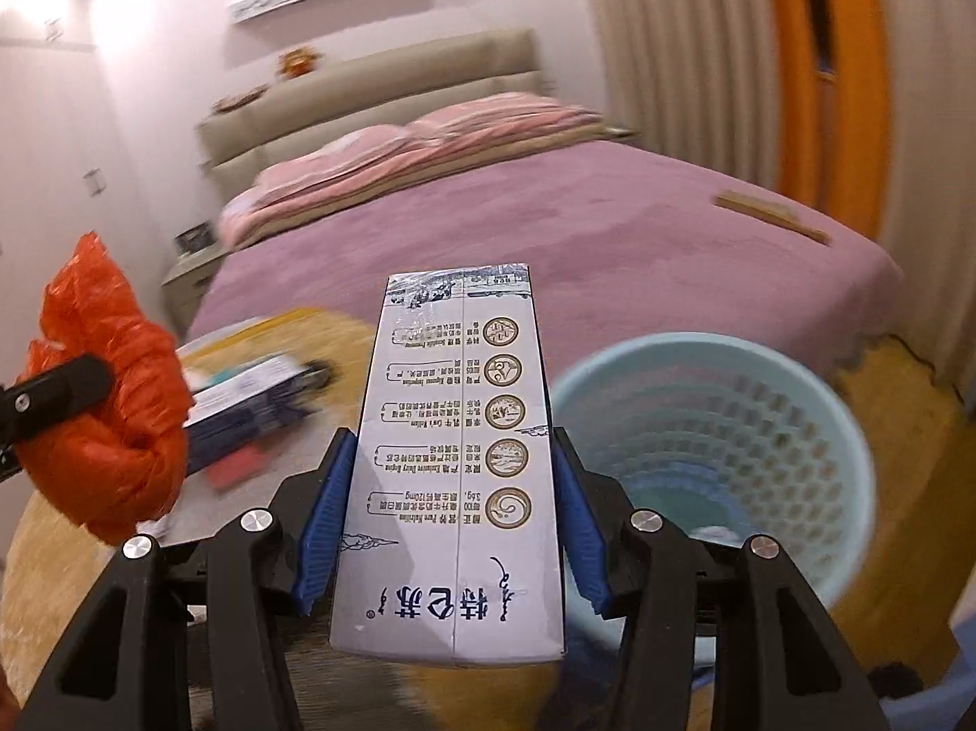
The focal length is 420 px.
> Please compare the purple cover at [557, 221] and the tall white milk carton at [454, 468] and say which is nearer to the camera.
tall white milk carton
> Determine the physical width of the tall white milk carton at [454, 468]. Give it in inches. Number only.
2.1
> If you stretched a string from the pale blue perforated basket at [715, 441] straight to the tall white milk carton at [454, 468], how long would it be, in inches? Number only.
14.0
